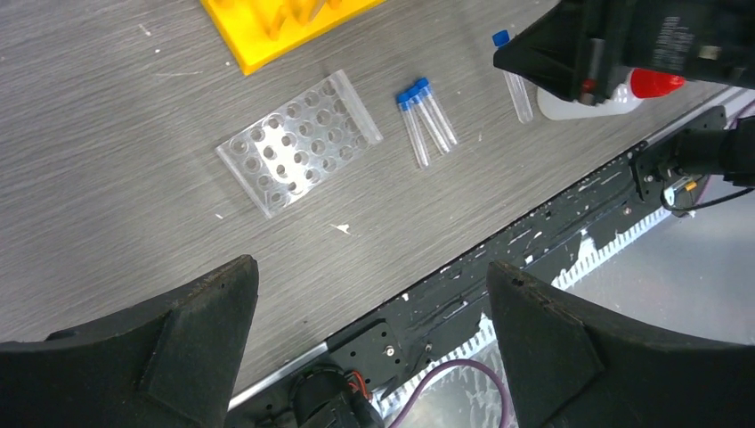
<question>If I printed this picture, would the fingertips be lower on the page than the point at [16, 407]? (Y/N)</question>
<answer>N.</answer>
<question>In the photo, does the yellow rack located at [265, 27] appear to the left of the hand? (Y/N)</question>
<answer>Y.</answer>
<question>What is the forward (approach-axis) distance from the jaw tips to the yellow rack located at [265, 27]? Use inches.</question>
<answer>10.3in.</answer>
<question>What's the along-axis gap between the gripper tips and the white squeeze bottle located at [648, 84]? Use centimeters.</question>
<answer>23.9cm.</answer>
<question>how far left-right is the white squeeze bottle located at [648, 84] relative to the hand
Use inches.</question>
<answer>Right 10.0in.</answer>
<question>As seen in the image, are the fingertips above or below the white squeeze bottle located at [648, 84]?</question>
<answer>Below.</answer>
